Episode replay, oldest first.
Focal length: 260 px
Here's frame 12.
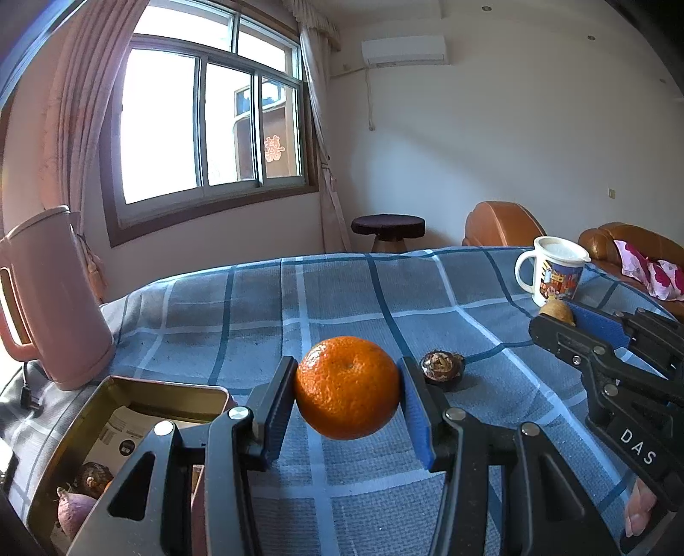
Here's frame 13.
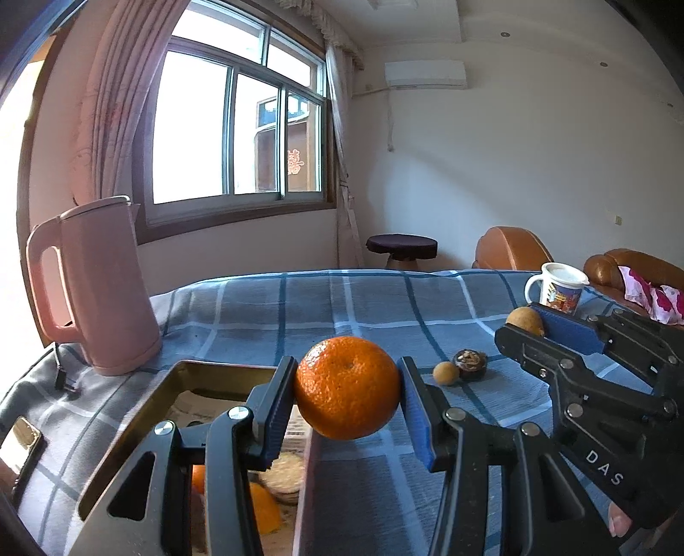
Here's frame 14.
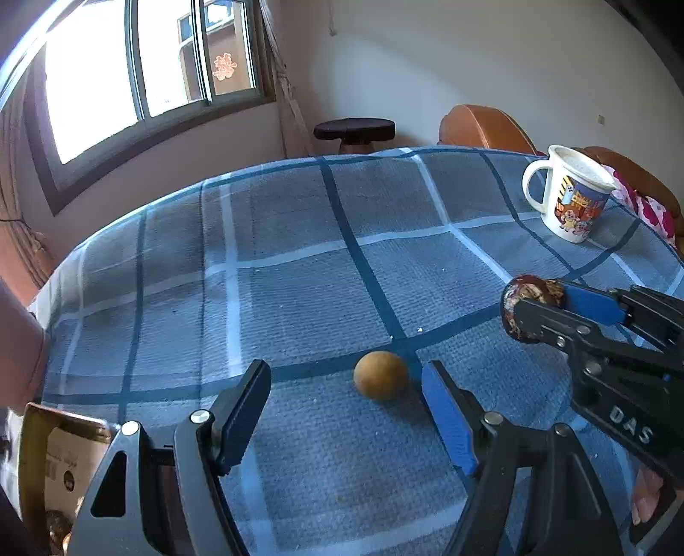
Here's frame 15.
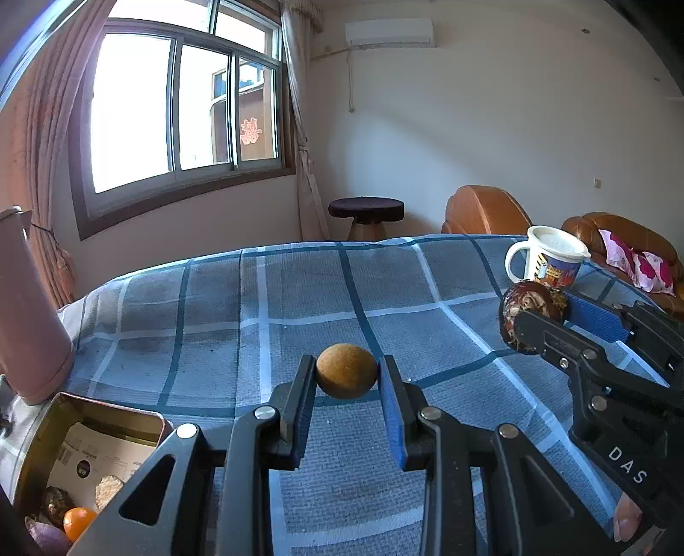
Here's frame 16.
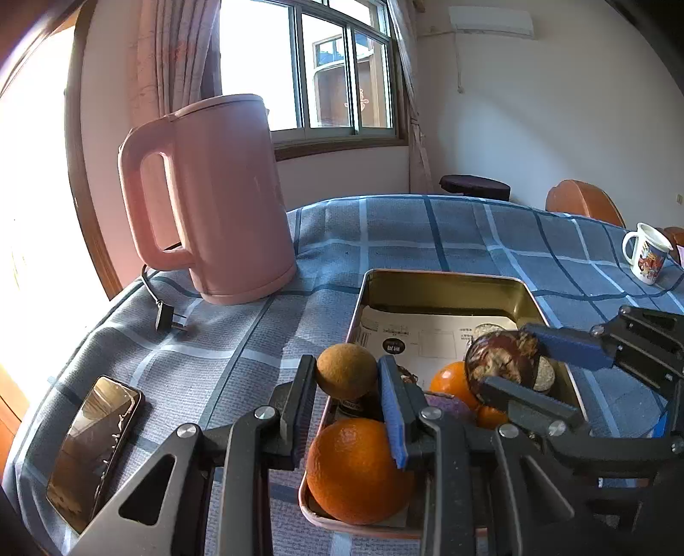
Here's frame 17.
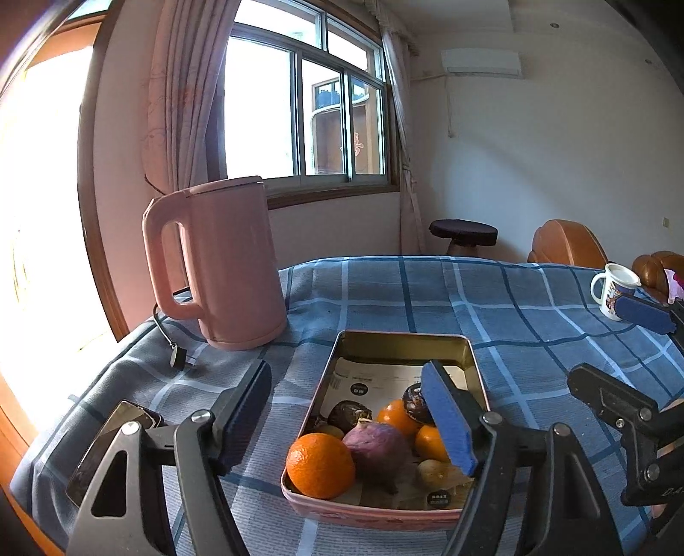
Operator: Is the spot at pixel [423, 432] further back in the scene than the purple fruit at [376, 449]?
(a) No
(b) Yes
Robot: b
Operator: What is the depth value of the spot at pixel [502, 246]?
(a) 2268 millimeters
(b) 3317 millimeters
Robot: a
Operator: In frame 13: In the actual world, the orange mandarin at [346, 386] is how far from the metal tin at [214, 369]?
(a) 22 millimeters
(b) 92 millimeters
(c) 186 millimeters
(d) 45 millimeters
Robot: c
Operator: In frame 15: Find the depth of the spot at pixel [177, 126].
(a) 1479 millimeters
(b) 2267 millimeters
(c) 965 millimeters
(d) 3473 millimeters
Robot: c
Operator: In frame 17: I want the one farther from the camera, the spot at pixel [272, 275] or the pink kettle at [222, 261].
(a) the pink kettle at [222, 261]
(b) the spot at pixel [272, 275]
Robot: b
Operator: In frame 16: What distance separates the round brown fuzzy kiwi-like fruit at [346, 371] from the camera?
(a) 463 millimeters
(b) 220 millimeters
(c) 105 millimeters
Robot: c
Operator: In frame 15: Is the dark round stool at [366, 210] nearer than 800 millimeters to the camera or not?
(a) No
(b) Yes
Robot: a
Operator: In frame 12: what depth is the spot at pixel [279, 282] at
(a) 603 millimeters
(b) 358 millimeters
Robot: b
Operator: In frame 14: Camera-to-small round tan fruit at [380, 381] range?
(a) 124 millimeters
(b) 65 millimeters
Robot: a
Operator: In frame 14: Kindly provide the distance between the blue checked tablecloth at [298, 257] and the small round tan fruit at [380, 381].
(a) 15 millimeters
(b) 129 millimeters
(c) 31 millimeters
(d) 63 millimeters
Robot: b
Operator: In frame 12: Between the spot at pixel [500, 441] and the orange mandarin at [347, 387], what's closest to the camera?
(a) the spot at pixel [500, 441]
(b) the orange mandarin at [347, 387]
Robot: a
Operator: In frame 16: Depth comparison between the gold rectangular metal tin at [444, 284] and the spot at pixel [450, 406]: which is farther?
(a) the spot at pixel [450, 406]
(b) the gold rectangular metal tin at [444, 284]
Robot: b
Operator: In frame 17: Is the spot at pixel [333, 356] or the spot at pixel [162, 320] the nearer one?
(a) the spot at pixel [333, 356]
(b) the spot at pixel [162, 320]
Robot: a
